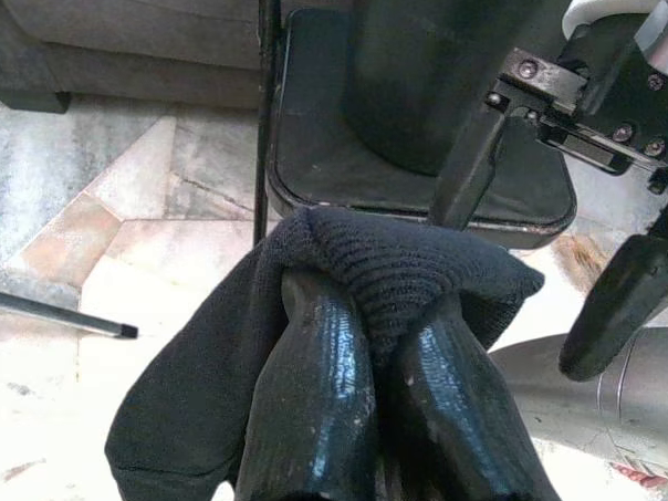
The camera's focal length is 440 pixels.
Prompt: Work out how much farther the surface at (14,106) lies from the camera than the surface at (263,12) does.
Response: 34.8 cm.

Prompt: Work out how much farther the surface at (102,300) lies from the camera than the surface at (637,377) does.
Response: 48.4 cm.

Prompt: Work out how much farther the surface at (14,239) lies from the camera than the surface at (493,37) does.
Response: 43.2 cm.

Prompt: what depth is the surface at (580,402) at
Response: 30.2 cm.

